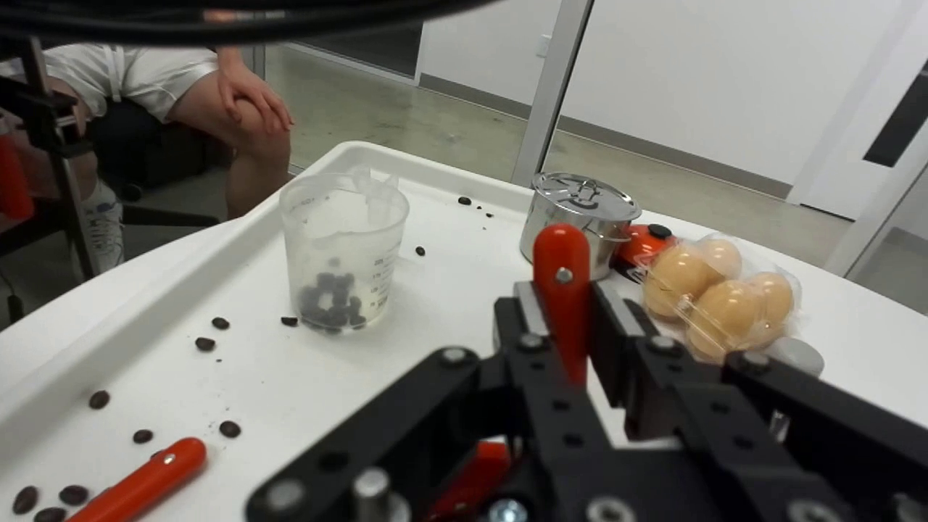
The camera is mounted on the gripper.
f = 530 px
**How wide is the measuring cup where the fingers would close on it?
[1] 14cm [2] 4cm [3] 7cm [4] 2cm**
[3]

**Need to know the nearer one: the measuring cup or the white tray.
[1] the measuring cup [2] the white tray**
[1]

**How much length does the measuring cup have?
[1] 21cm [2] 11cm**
[2]

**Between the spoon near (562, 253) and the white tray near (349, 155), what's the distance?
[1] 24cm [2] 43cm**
[2]

